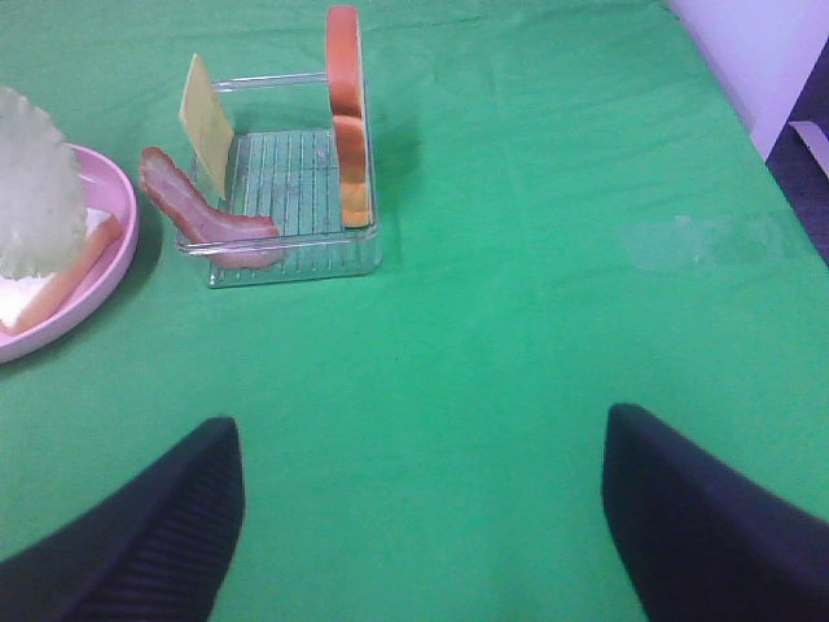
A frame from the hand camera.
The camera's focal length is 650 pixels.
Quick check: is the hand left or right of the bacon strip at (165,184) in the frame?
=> right
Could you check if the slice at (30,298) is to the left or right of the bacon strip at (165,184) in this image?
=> left
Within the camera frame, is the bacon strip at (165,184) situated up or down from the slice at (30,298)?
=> up
